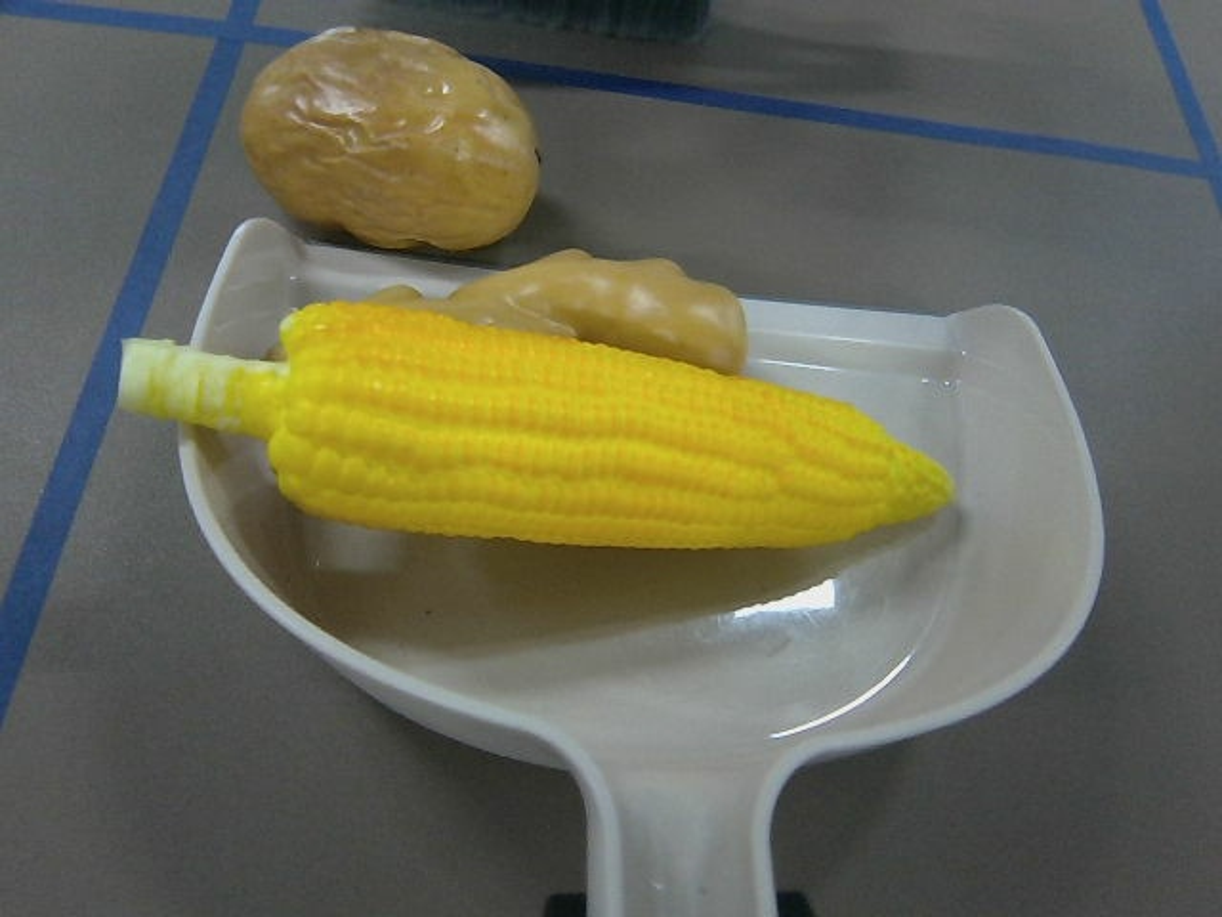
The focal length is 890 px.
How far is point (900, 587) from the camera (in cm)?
25.2
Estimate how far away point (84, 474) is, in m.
0.242
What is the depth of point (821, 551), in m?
0.253
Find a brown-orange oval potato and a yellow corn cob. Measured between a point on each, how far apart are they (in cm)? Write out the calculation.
Brown-orange oval potato: at (379, 134), depth: about 25.5 cm
Yellow corn cob: at (405, 419), depth: about 18.7 cm
Offset across the image: about 8.8 cm
Depth offset = 25.5 - 18.7 = 6.8 cm
Total distance = sqrt(offset across the image^2 + depth offset^2) = sqrt(8.8^2 + 6.8^2) = 11.1 cm
